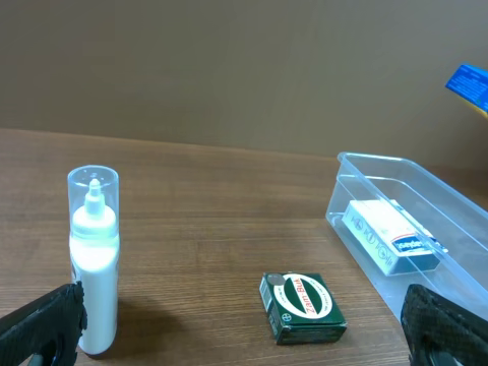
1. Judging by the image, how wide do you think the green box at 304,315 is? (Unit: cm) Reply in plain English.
It measures about 6.5 cm.
